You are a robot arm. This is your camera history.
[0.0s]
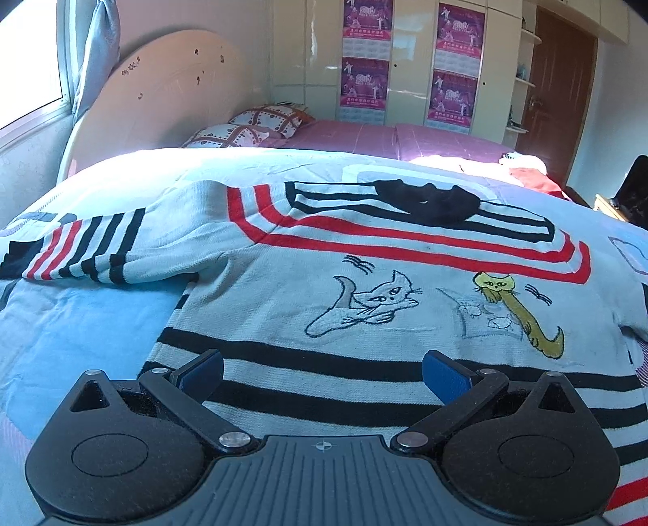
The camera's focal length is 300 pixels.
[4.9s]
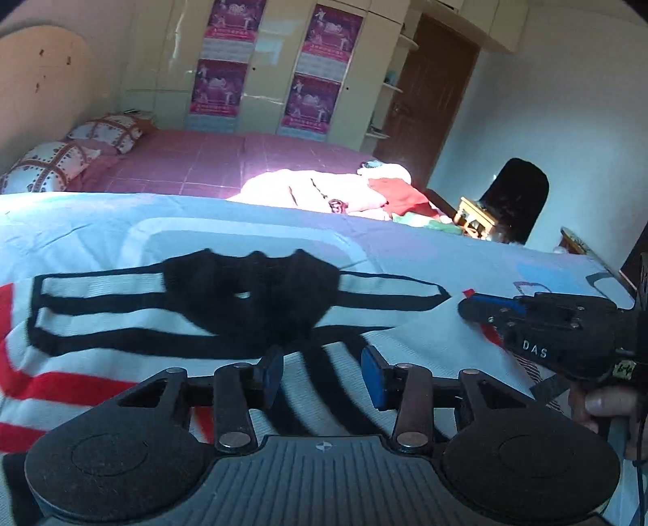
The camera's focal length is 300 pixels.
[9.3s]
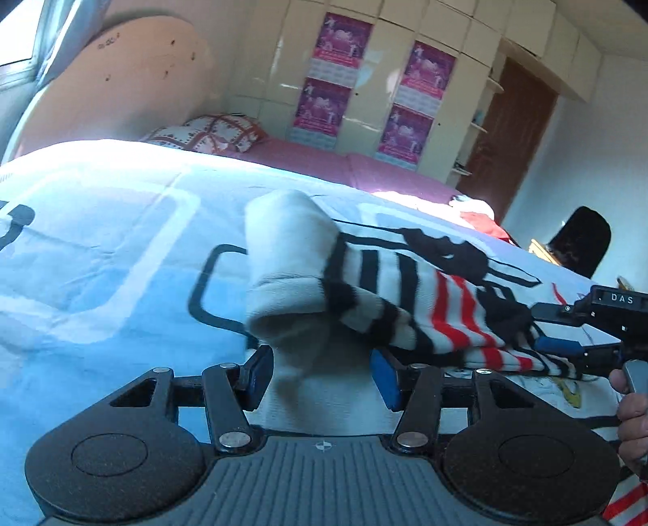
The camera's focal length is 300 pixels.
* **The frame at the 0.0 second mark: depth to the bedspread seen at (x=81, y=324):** 21 cm.
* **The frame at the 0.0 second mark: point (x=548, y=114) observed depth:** 222 cm.
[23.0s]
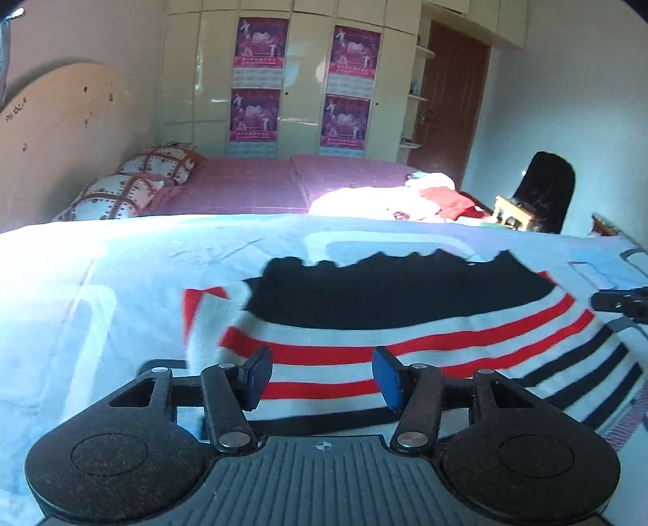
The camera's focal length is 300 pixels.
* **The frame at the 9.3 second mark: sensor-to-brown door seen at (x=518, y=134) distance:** 267 cm.
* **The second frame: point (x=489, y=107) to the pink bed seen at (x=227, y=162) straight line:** 282 cm.
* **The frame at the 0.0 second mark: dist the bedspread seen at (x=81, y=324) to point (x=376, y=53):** 262 cm.
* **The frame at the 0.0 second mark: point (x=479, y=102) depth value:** 203 cm.
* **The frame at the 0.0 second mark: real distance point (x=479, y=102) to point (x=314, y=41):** 147 cm.
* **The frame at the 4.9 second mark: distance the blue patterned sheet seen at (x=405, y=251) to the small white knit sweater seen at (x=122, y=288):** 31 cm.
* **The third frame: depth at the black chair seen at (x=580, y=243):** 204 cm.
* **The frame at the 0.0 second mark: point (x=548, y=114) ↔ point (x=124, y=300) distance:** 371 cm.
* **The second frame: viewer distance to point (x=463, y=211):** 248 cm.
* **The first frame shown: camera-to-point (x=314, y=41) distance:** 191 cm.
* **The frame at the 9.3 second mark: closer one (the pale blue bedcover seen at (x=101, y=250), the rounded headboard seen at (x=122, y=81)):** The pale blue bedcover.
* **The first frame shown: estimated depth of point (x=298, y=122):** 165 cm.
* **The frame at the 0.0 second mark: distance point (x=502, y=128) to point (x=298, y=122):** 187 cm.
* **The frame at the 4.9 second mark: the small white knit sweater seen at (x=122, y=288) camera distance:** 19 cm.
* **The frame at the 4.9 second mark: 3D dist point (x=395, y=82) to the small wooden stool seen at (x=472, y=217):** 152 cm.
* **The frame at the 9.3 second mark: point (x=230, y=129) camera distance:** 147 cm.
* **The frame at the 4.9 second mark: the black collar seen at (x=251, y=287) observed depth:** 23 cm.
